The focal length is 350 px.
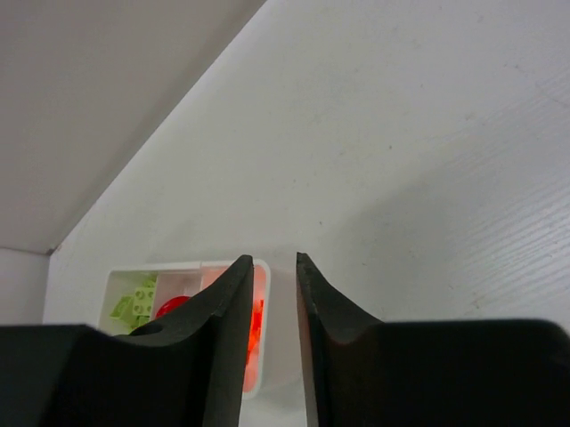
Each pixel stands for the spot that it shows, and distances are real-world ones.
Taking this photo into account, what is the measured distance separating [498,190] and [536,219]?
1.12 inches

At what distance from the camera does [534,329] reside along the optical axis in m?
0.033

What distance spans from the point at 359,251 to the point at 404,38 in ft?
0.630

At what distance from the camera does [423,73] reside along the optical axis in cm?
28.5

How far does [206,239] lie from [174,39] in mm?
300

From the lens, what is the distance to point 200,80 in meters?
0.548

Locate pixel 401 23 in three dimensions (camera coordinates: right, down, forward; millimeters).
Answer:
(103, -174, 314)

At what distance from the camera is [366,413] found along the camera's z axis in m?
0.040

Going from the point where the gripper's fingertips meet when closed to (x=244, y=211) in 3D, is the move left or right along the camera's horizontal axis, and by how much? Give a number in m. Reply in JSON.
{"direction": "left", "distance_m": 0.042}

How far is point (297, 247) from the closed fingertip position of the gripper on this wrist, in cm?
17.8

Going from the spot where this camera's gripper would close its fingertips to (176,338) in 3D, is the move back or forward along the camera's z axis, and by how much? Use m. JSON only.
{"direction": "back", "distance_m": 0.085}

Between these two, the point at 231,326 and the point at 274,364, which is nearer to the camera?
the point at 231,326

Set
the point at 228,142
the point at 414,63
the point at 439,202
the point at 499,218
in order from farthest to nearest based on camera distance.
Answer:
1. the point at 228,142
2. the point at 414,63
3. the point at 439,202
4. the point at 499,218

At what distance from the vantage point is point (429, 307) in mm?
235

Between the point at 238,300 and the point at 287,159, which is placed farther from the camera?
the point at 287,159

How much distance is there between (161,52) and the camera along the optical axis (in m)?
0.514

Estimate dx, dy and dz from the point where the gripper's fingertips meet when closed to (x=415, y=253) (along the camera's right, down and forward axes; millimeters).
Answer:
(97, 7, 102)

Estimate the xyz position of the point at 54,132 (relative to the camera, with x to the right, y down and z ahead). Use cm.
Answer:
(-38.9, -13.9, 58.4)

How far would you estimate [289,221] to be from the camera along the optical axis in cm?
34.2

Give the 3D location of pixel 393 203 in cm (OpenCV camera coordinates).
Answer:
(8.3, -1.0, 27.3)

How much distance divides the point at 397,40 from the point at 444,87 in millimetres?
76

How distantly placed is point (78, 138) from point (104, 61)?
0.548ft

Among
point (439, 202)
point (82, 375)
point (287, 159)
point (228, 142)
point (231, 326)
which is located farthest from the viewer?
point (228, 142)

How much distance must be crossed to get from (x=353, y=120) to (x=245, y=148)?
148 mm

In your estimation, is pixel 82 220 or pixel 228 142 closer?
pixel 228 142

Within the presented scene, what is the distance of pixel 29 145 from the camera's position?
1.941 feet

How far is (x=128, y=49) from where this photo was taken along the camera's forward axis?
49.8cm
